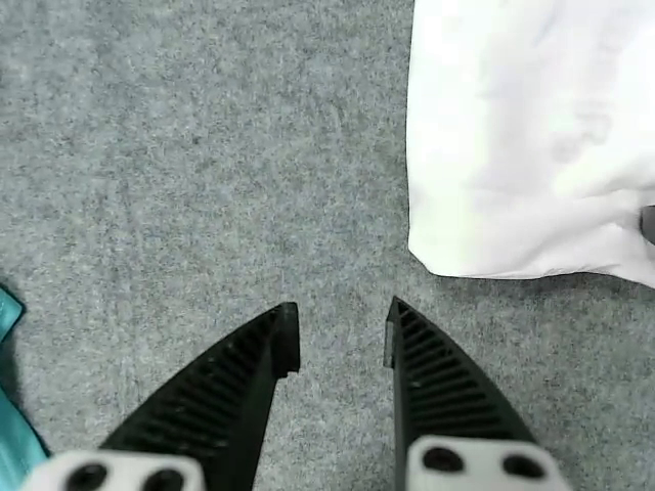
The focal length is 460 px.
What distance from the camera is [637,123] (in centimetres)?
22.9

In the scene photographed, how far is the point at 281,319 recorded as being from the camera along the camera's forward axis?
0.124 m

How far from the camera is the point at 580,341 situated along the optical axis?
24.1cm

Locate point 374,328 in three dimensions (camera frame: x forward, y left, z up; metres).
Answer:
(0.243, -0.030, -0.046)

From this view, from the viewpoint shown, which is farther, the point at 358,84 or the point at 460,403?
the point at 358,84

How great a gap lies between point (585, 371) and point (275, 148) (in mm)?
197

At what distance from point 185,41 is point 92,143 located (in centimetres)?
7.2

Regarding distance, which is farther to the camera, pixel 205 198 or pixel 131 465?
pixel 205 198

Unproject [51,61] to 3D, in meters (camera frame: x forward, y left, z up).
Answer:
(0.245, 0.139, 0.093)

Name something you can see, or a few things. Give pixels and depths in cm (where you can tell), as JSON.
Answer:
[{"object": "white shirt", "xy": [522, 133], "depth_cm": 23.0}, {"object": "teal cloth", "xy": [9, 409]}]

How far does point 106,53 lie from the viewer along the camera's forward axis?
0.801 feet

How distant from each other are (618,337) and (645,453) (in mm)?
64

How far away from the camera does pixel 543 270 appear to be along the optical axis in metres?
0.224

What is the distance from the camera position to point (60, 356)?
248mm

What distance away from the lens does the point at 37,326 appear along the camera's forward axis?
0.815 ft

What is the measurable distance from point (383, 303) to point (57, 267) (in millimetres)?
172

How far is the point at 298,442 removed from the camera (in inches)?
9.65
